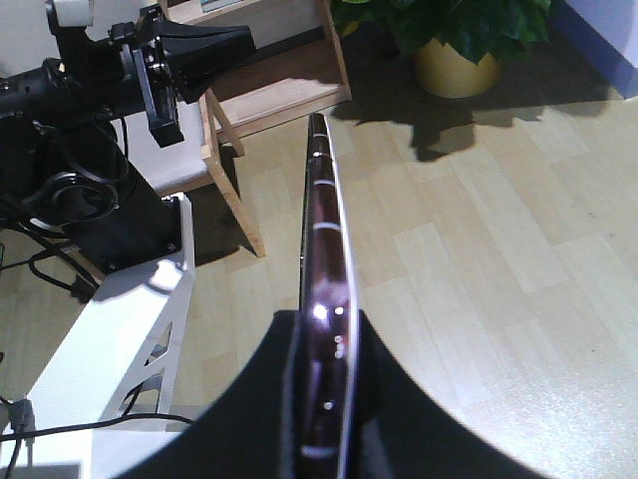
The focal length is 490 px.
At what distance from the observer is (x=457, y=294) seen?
1263mm

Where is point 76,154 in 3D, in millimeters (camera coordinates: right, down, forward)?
(-193, -58, 397)

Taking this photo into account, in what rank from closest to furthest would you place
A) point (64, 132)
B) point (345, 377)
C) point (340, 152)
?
point (345, 377)
point (64, 132)
point (340, 152)

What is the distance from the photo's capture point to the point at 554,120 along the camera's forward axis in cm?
150.1

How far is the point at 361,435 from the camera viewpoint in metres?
0.068

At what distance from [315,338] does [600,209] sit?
1.429 meters

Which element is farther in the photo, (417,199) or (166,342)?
(417,199)

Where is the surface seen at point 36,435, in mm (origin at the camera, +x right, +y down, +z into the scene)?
(-248, 184, 439)

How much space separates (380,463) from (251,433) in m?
0.018

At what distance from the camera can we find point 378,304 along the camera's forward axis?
4.241ft

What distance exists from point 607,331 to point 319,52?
4.239ft

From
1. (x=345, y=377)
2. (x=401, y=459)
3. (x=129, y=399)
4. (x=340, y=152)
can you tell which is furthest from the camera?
(x=340, y=152)

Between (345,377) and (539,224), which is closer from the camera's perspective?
(345,377)

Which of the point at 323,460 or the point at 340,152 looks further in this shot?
the point at 340,152

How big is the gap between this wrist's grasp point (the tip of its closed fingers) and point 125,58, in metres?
0.340

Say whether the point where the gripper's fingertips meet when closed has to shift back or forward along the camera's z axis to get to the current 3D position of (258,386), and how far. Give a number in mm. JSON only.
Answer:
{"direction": "back", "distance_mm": 39}

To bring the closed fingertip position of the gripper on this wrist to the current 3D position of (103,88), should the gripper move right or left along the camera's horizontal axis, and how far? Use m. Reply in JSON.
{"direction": "left", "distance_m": 0.167}

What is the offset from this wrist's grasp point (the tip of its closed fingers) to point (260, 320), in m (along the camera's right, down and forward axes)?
(-0.156, 0.226, 1.220)

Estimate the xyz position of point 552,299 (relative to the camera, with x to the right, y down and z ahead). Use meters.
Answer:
(0.568, 0.178, 1.208)

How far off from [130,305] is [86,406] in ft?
0.310

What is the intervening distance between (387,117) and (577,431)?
105.2 cm

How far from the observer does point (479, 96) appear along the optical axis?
63.61 inches

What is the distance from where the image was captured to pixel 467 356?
1.174 meters

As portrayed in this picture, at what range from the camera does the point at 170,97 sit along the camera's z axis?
15.12 inches

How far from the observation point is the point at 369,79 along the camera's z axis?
177.7 cm

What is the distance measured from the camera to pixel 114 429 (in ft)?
1.490

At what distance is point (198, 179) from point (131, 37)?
2.639 feet
